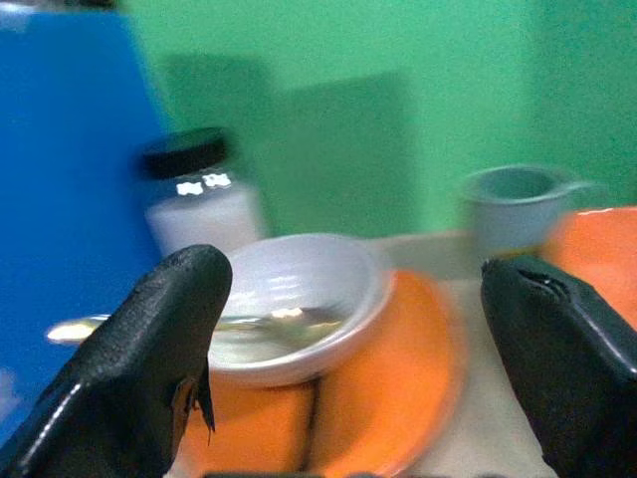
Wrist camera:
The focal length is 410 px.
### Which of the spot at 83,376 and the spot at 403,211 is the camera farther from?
The spot at 403,211, I'd say.

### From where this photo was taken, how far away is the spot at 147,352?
Roughly 6.2 cm from the viewpoint.

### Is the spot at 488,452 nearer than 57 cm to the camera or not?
yes

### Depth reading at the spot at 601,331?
The camera is 6.4 cm from the spot at 601,331.

